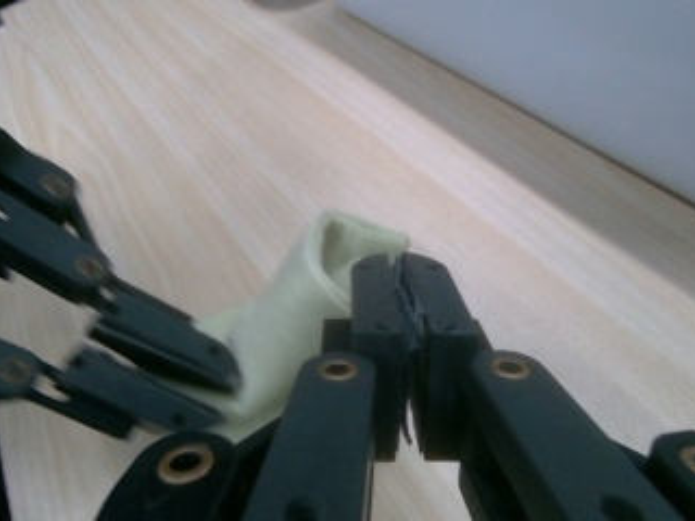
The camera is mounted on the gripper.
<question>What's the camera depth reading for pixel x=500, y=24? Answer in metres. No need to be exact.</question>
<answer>around 0.18 m</answer>
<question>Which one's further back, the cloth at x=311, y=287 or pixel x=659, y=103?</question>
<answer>pixel x=659, y=103</answer>
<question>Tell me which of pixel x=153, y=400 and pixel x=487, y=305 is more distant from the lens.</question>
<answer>pixel x=487, y=305</answer>
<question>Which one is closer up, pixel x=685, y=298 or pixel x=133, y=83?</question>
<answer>pixel x=685, y=298</answer>
